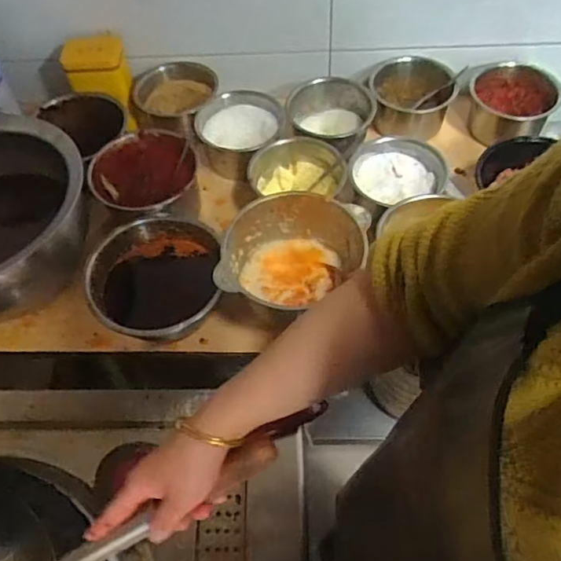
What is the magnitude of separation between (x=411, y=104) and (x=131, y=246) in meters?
0.521

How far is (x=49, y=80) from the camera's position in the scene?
99.2cm

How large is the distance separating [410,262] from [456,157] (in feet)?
1.983

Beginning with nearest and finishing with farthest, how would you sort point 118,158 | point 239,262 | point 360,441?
point 239,262 < point 118,158 < point 360,441

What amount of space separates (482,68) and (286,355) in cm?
66.9

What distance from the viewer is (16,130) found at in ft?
2.493

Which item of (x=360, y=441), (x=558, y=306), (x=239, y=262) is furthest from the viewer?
(x=360, y=441)

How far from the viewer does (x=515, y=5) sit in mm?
1070

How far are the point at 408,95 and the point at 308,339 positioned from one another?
2.073 feet

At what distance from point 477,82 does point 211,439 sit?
0.714 meters

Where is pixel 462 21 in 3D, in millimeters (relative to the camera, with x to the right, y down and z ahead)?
(340, -484, 1067)

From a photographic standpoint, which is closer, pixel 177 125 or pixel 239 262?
pixel 239 262

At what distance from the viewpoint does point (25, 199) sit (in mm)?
889

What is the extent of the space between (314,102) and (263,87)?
0.408 ft

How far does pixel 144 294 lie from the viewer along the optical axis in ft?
2.596

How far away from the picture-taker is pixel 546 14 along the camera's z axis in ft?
3.610

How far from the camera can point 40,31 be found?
3.312 ft

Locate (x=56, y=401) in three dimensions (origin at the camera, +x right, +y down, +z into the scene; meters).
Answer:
(-0.297, 0.161, 0.754)

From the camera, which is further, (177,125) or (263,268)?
(177,125)

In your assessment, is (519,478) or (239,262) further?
(239,262)

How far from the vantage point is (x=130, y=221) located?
77.7 centimetres

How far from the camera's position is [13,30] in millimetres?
1006

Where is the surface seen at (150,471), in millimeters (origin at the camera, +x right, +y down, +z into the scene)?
(-110, 161, 482)
